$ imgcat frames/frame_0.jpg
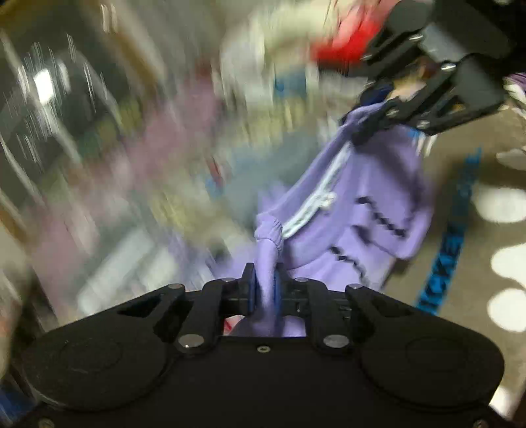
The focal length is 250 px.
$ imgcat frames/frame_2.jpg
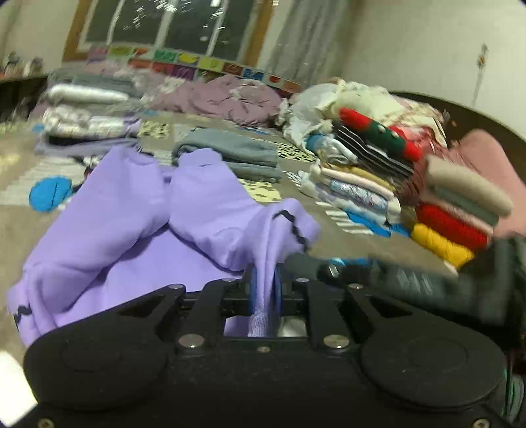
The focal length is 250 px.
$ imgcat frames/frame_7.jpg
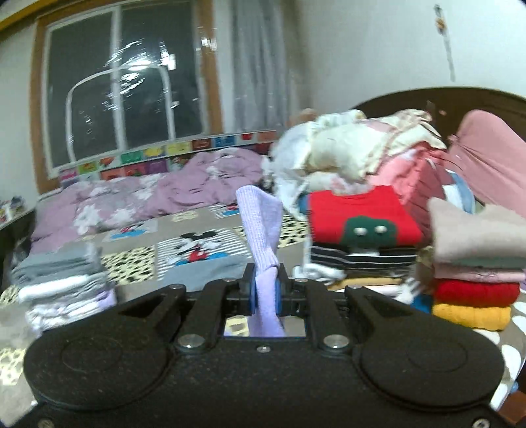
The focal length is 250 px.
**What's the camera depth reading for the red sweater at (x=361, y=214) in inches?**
15.8 inches.

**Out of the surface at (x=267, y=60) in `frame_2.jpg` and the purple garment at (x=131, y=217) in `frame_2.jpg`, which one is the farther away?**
The surface at (x=267, y=60) in `frame_2.jpg`.

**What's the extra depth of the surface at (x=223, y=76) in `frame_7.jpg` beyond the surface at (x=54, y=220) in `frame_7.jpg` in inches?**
20.4 inches.

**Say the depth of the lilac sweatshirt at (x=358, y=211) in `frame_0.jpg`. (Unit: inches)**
8.3 inches.

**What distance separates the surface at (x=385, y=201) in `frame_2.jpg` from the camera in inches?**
19.4 inches.

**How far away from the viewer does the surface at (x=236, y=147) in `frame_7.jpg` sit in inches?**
68.4 inches.

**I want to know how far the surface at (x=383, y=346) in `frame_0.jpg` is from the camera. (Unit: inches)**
2.1 inches.

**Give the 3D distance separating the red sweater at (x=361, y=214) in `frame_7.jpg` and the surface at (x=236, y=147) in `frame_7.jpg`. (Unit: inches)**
57.7 inches.

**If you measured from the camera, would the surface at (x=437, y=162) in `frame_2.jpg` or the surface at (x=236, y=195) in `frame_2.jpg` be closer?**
The surface at (x=236, y=195) in `frame_2.jpg`.

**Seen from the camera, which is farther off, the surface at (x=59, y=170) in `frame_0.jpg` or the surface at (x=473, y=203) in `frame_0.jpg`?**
The surface at (x=59, y=170) in `frame_0.jpg`.

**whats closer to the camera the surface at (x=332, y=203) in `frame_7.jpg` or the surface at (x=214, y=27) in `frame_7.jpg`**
The surface at (x=332, y=203) in `frame_7.jpg`.

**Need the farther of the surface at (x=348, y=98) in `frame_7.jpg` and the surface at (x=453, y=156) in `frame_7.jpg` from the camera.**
The surface at (x=348, y=98) in `frame_7.jpg`.

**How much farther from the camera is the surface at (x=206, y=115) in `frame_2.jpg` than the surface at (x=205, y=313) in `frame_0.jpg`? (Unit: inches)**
50.1 inches.

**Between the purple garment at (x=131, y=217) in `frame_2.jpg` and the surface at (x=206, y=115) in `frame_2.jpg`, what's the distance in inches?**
50.8 inches.

